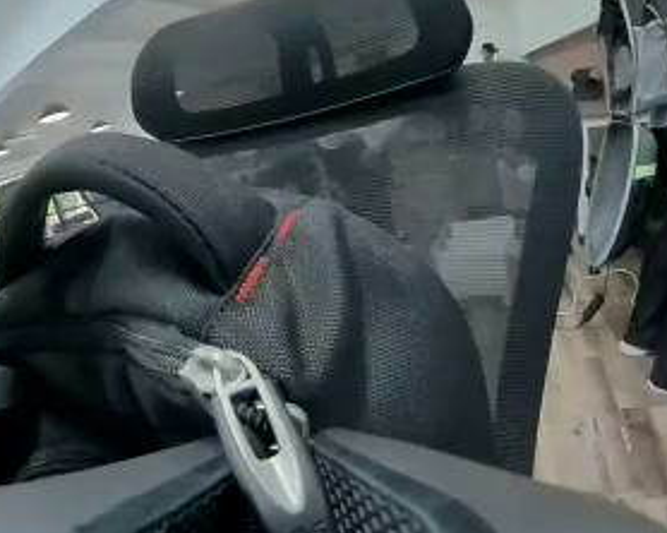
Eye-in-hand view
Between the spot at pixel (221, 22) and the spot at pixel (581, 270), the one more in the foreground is the spot at pixel (221, 22).
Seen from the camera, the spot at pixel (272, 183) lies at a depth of 38.4 centimetres.
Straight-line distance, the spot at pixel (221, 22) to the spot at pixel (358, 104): 19.4 centimetres.
